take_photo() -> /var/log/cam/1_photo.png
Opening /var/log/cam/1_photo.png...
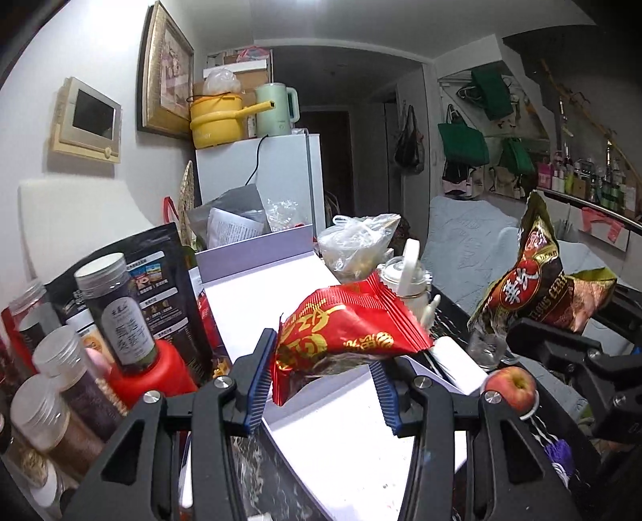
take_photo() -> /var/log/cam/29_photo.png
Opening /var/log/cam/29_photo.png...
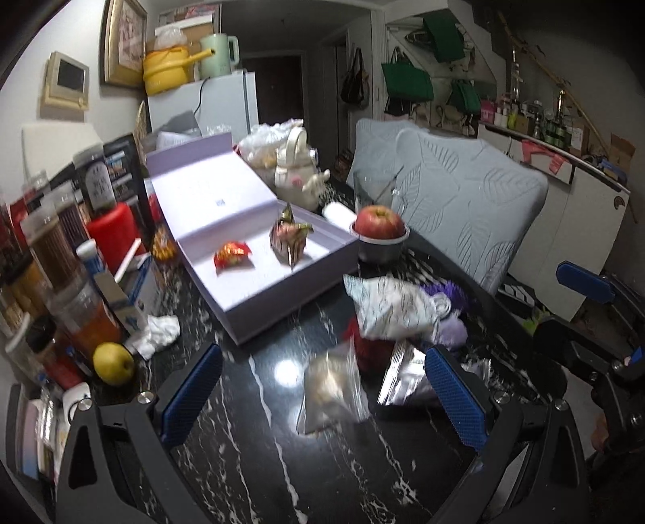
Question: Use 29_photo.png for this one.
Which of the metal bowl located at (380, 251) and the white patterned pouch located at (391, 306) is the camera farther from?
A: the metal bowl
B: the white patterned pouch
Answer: A

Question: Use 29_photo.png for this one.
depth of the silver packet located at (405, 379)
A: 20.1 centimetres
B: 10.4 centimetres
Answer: A

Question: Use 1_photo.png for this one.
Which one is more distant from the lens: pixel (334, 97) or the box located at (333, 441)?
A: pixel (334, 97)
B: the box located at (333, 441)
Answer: A

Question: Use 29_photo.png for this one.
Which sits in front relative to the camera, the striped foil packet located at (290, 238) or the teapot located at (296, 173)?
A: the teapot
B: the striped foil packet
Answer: B

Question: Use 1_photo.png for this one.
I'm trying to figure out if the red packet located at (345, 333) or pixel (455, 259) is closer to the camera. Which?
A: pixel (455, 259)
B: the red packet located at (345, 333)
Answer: B

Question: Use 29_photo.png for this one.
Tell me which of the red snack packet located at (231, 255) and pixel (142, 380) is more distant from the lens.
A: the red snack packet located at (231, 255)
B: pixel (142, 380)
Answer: A

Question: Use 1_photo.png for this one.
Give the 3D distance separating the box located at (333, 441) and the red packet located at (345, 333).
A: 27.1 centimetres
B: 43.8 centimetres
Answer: A

